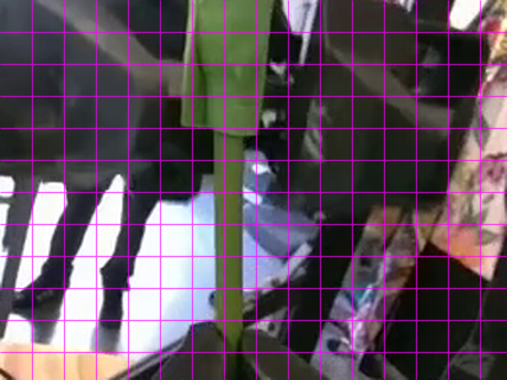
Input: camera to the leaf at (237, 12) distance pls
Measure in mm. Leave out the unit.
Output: 101
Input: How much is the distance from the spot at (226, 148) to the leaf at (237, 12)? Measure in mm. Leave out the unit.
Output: 21
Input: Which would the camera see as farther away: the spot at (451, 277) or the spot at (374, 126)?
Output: spot at (451, 277)
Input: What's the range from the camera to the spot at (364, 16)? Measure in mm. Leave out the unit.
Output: 187
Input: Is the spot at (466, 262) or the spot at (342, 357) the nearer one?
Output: spot at (466, 262)
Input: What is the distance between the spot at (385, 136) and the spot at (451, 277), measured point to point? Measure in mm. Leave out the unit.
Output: 2676
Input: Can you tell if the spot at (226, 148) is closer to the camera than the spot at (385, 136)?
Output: Yes.
